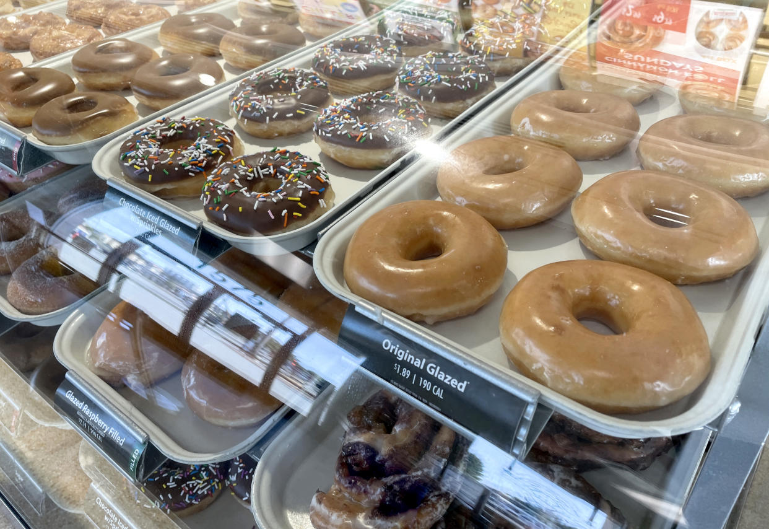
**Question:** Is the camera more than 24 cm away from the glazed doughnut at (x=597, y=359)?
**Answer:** yes

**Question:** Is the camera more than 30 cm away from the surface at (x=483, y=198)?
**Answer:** yes

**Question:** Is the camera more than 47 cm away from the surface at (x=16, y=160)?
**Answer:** yes

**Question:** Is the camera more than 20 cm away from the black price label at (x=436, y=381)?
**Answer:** yes

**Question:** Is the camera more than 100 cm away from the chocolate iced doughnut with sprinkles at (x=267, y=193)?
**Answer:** no

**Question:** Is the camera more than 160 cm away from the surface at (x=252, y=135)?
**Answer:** no

